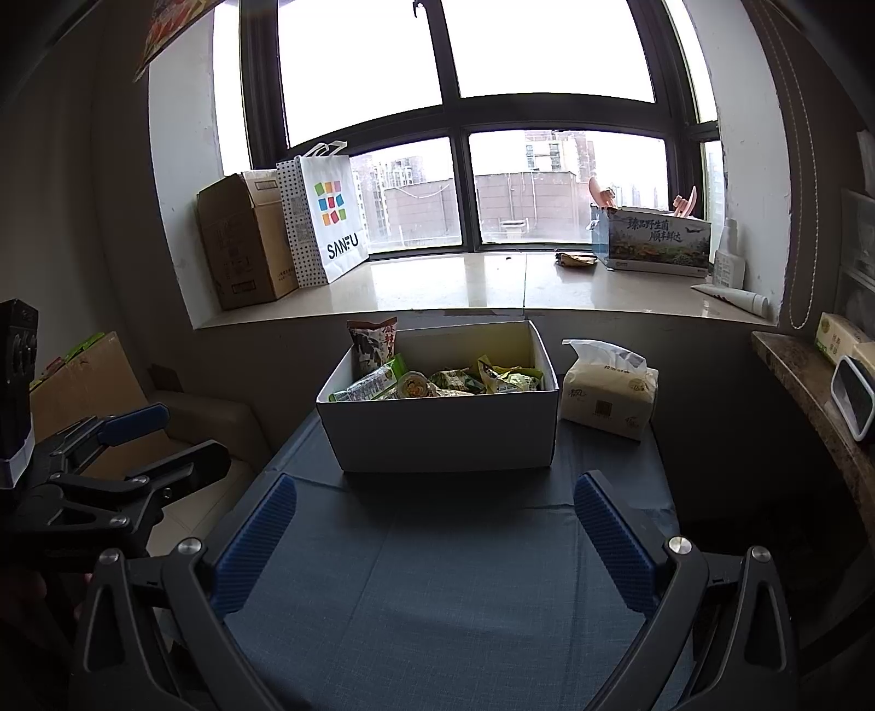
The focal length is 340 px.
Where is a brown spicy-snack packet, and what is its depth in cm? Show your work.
Location: (372, 339)
Edge pixels: (372, 323), (376, 369)
Apparent size = √((376 - 372)² + (369 - 323)²) = 46 px
Real size ≈ 7.6 cm
Distance = focal length · real size / apparent size = 340 · 7.6 / 46 = 56.2 cm
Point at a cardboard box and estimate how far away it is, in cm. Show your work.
Location: (478, 433)
Edge pixels: (316, 407), (558, 392)
Apparent size = √((558 - 316)² + (407 - 392)²) = 242 px
Real size ≈ 28.5 cm
Distance = focal length · real size / apparent size = 340 · 28.5 / 242 = 40.0 cm
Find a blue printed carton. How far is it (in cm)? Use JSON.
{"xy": [630, 238], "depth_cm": 67.1}
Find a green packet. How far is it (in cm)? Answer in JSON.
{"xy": [381, 381], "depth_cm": 49.6}
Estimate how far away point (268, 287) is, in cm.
84.9
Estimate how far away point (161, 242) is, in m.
0.681
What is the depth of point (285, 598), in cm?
28.6
